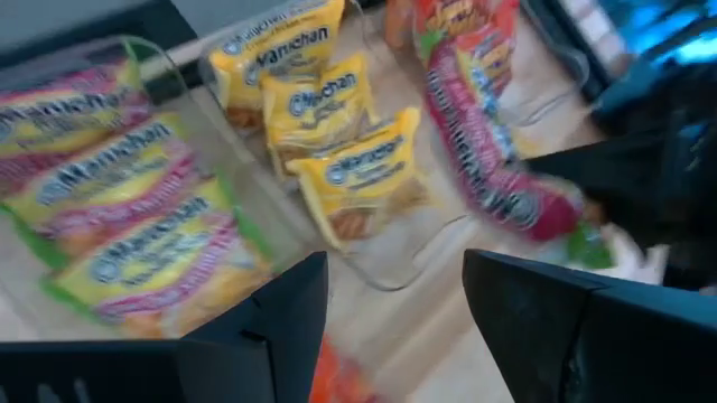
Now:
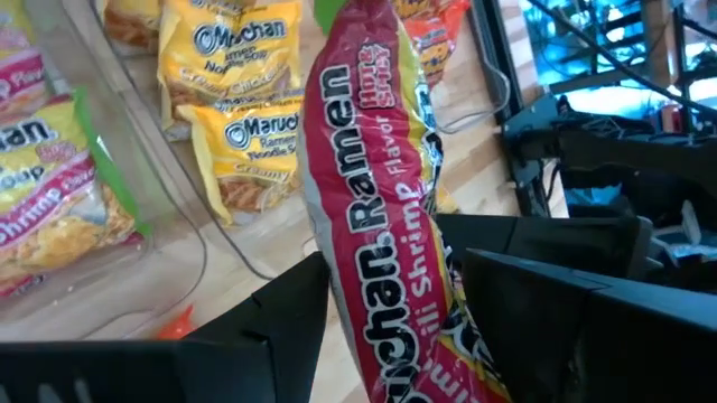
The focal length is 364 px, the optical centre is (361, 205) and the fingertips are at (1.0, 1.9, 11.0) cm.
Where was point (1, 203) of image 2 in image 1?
[184, 261]
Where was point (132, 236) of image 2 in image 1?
[273, 276]
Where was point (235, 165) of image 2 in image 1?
[339, 200]
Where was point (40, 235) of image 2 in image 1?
[212, 282]
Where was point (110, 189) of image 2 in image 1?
[251, 240]
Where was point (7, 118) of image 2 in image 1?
[179, 199]
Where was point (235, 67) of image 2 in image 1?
[323, 120]
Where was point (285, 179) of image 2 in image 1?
[384, 203]
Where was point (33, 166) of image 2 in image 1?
[200, 230]
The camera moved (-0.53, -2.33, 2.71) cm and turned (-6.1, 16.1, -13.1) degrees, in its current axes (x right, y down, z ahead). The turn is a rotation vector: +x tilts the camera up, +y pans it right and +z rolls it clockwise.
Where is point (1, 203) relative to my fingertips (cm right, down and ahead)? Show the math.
Same point in image 1: (184, 261)
Lens distortion: small
Without the rotation = (184, 261) rotated by (6.1, -16.1, 13.1) degrees = (29, 166)
Disparity in y = 166 - 203 = -37 px
Pixels from centre = 166 - 205 = -39 px
Depth = (focal length · move down - pixels from centre · move ahead) / disparity = (364 · (-2.33) - (-39) · 2.71) / (-37) = (-848.12 - (-105.69)) / (-37) = -742.43 / (-37) = 20.1 cm
Right of the camera ≈ -20.2 cm
Down from the camera ≈ -0.1 cm
From the fingertips = (right, down, depth) - fingertips = (-20.2, -0.1, 20.1) - (1.0, 1.9, 11.0) = (-21.2, -2.0, 9.1) cm
Between the fingers? no
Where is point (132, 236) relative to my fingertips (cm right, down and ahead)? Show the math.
Same point in image 1: (273, 276)
Lens distortion: small
Without the rotation = (273, 276) rotated by (6.1, -16.1, 13.1) degrees = (145, 206)
Disparity in y = 206 - 236 = -30 px
Pixels from centre = 206 - 205 = 1 px
Depth = (focal length · move down - pixels from centre · move ahead) / disparity = (364 · (-2.33) - 1 · 2.71) / (-30) = (-848.12 - 2.71) / (-30) = -850.83 / (-30) = 28.4 cm
Right of the camera ≈ -18.1 cm
Down from the camera ≈ 2.5 cm
From the fingertips = (right, down, depth) - fingertips = (-18.1, 2.5, 28.4) - (1.0, 1.9, 11.0) = (-19.1, 0.6, 17.4) cm
Between the fingers? no
